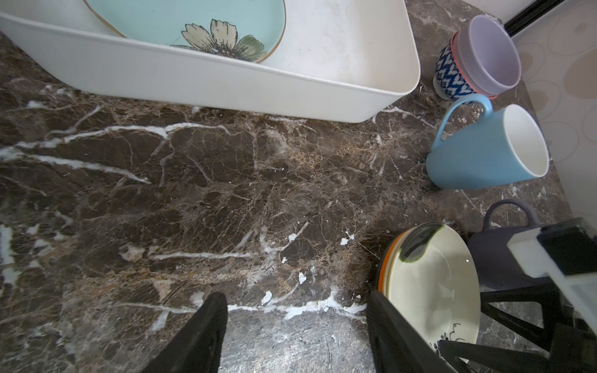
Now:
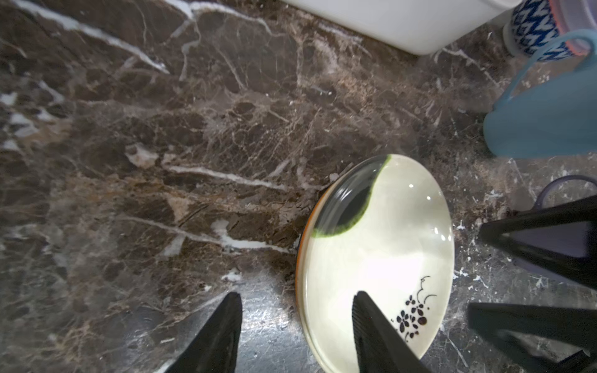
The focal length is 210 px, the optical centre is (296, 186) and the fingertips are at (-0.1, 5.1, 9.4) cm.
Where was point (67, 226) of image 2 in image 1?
[76, 319]
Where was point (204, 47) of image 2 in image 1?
[177, 157]
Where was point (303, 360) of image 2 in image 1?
out of view
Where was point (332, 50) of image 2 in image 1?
[281, 134]
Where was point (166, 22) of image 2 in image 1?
[147, 145]
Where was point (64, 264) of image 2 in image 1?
[73, 351]
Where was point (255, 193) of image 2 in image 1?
[225, 264]
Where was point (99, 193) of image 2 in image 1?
[100, 288]
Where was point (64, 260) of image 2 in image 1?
[73, 347]
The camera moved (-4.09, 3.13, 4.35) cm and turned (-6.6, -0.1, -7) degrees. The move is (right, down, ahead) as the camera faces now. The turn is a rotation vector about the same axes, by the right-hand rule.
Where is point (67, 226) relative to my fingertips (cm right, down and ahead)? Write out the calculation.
Match in image 1: (76, 319)
Lens distortion: small, but non-square pixels can throw off triangulation
Depth by eye ~ 11.5 cm
Right of the camera = (x - centre x) * depth / focal length = (67 - 296) * 11.5 / 210 = -12.5 cm
Down from the camera = (y - centre y) * depth / focal length = (226 - 186) * 11.5 / 210 = 2.2 cm
Offset = (right, down, depth) - fingertips = (-12.5, 2.2, 11.5) - (-0.1, 5.1, 9.4) = (-12.4, -2.9, 2.1) cm
Between the fingers? no
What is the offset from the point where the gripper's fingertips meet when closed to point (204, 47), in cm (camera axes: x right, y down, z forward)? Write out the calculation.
Match in image 1: (177, 157)
Lens distortion: small, but non-square pixels can throw off triangulation
Depth by eye ~ 14.9 cm
Right of the camera ~ -6.5 cm
Down from the camera ~ -9.2 cm
Offset = (right, down, depth) - fingertips = (-6.5, -9.2, 14.9) - (-0.1, 5.1, 9.4) = (-6.4, -14.3, 5.5) cm
Between the fingers? no
